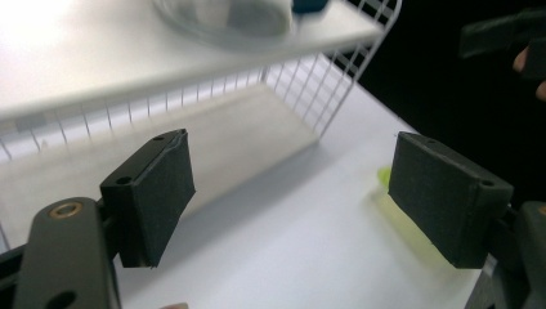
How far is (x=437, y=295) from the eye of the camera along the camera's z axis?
1.161ft

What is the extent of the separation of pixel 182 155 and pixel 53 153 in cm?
30.1

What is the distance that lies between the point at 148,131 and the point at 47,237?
1.088 ft

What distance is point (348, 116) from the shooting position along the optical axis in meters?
0.54

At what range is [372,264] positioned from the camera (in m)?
0.35

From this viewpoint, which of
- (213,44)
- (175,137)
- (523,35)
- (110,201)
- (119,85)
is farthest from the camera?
(523,35)

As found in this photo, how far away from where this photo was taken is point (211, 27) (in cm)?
19.4

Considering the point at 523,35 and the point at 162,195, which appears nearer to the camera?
the point at 162,195

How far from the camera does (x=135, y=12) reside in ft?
0.64

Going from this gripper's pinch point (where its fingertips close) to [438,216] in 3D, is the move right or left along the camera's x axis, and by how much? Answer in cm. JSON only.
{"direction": "right", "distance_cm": 4.6}

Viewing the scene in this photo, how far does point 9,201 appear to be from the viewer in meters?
0.27

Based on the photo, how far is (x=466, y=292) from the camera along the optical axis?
369mm

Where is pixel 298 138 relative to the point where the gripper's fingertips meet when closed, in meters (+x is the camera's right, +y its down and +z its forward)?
(0.035, -0.021, 0.333)

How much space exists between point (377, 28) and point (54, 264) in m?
0.35

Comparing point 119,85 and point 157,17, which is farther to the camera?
point 157,17

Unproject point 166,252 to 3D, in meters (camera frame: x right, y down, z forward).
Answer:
(-0.112, 0.104, 0.293)

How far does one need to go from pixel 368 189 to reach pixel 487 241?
373 mm

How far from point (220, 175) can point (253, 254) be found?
104 millimetres

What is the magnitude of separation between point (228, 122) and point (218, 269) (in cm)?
20.9

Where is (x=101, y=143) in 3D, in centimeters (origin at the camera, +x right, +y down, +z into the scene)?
(-20.7, -1.4, 33.5)

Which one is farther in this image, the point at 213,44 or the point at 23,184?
the point at 23,184

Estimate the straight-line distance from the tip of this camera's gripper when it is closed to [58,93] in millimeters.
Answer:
112

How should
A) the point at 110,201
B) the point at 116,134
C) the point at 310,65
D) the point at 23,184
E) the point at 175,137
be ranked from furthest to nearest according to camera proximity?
the point at 310,65
the point at 116,134
the point at 23,184
the point at 175,137
the point at 110,201

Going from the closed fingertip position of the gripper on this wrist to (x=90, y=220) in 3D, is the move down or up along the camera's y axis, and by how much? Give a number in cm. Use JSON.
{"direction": "down", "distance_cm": 2.0}

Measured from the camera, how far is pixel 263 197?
37.2 cm

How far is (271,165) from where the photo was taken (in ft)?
1.28

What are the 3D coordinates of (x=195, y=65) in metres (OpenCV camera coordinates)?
(-0.050, -0.057, 0.178)
